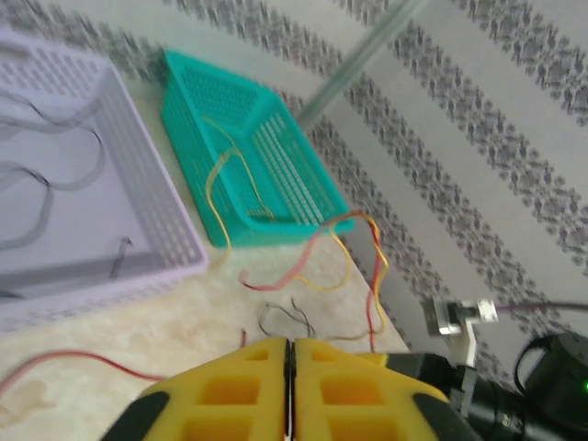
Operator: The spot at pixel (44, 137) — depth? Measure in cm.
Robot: About 44.5 cm.
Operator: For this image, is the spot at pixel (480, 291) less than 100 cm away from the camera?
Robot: yes
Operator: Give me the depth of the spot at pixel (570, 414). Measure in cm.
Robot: Maybe 28.7 cm.
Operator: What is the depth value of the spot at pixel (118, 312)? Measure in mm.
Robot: About 378 mm from the camera.
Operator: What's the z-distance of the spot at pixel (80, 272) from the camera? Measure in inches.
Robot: About 14.8 in.
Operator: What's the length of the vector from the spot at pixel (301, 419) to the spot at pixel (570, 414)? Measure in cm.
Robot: Roughly 34.3 cm.
